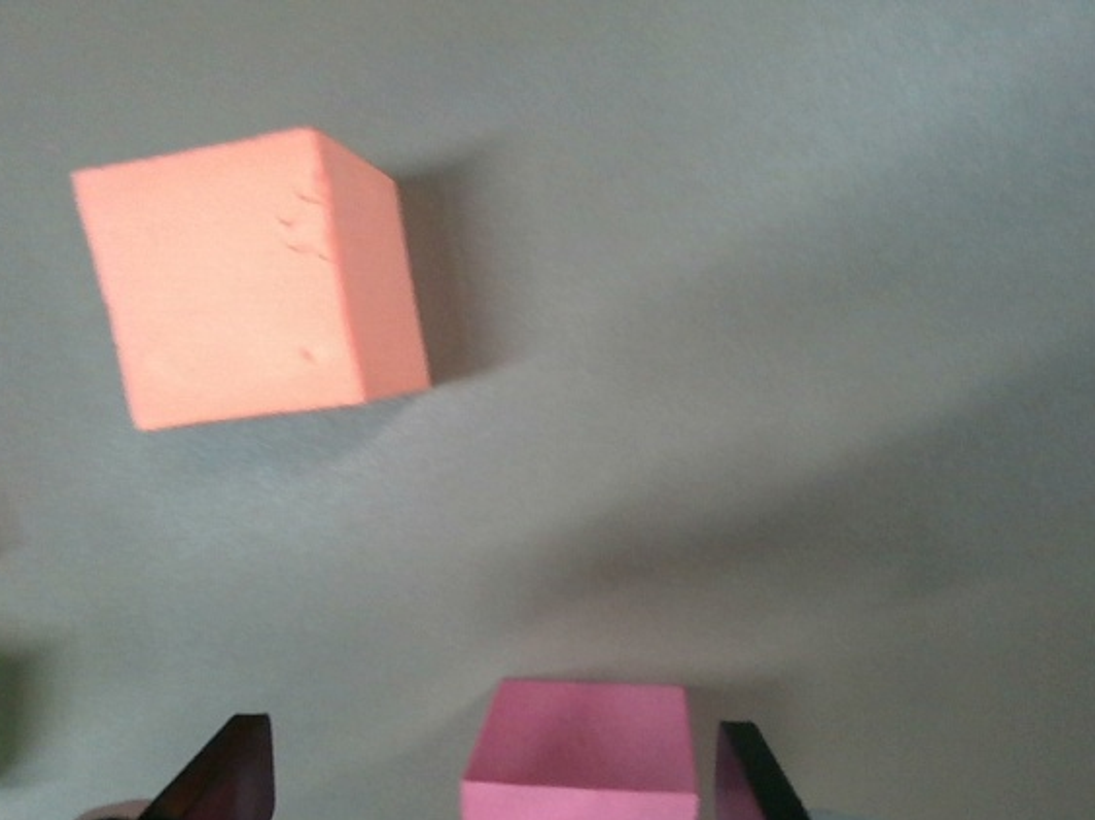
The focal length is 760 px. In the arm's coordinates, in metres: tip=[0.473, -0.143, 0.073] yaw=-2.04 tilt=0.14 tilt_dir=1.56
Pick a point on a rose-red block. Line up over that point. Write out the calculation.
Rose-red block: at (586, 799)
Going straight down, the gripper lands at: (542, 629)
Error right in the image ≈ 0.017 m
Error up in the image ≈ -0.023 m
Image right, in the arm's axes = (cos(yaw), sin(yaw)) = (cos(-2.04), sin(-2.04)) = (-0.452, -0.892)
Image up, in the arm's axes = (-sin(yaw), cos(yaw)) = (0.892, -0.452)
Move = error right × image right + error up × image up = 0.017 × (-0.452, -0.892) + (-0.023) × (0.892, -0.452) = (-0.028, -0.005) m
Goal = tip + move = (0.473, -0.143) + (-0.028, -0.005) = (0.445, -0.148) m
Distance to move = √((-0.028)² + (-0.005)²) = 0.028 m
Lined up already (within 0.02 m)? 0.028 ≥ 0.02, so no
